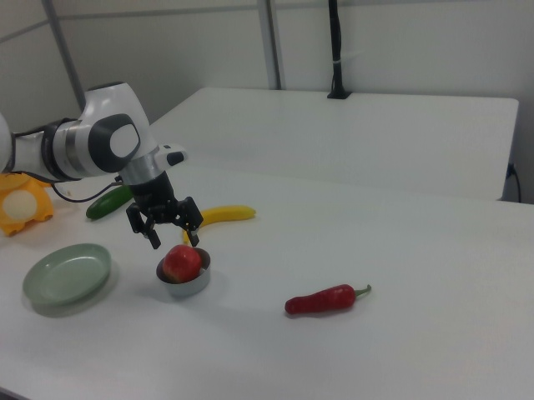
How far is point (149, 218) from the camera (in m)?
0.990
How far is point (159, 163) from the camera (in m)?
0.924
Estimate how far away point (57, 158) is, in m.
0.815
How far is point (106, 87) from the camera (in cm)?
84.5
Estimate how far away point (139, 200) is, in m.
0.948
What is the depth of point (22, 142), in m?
0.796
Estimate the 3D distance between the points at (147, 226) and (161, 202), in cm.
8.4
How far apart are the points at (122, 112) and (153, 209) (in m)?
0.213
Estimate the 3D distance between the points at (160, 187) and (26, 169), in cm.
23.1
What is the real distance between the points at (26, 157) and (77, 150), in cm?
8.4
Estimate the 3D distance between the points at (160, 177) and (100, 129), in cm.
17.8
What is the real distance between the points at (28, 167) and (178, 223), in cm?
28.5
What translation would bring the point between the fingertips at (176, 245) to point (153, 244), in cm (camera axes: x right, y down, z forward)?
-4.9, -0.1, 0.3
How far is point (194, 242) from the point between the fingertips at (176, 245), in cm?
5.1
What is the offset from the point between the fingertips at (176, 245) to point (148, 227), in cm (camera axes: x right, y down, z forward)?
-5.2, -3.7, -2.7
